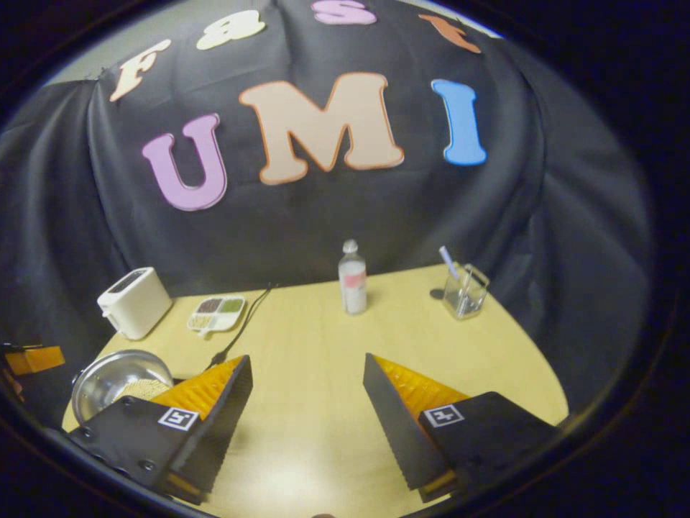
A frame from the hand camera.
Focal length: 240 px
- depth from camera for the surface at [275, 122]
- Maybe 44.1 cm.
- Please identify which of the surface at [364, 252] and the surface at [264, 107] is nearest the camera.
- I'd say the surface at [264, 107].
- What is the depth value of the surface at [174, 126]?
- 39.7 cm, roughly.
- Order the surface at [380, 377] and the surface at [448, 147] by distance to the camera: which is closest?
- I'd say the surface at [380, 377].
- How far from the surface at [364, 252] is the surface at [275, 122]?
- ~45.7 cm
